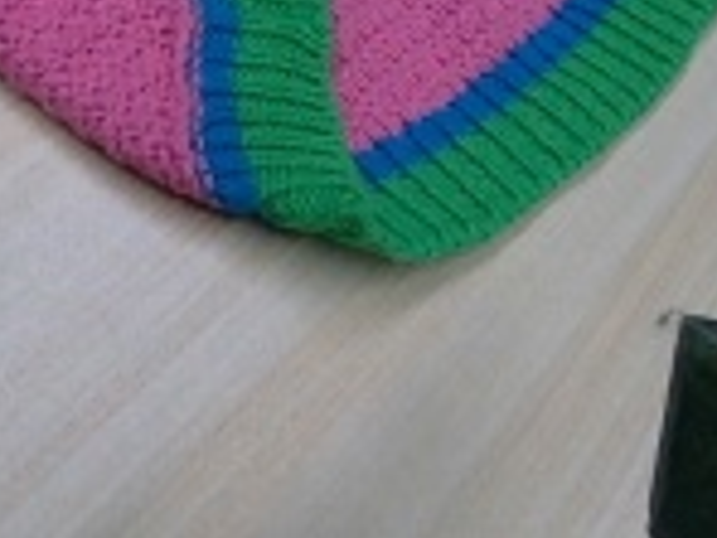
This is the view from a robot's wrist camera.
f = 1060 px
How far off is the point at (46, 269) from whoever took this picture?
0.147 m

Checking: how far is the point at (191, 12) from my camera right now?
0.171 m

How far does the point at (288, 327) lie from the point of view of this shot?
0.154 m

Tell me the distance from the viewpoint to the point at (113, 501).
0.133 m

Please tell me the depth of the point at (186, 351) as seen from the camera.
0.147 m

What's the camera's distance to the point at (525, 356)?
0.162 m

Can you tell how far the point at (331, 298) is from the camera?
0.158 m

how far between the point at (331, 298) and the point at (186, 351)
0.024 m

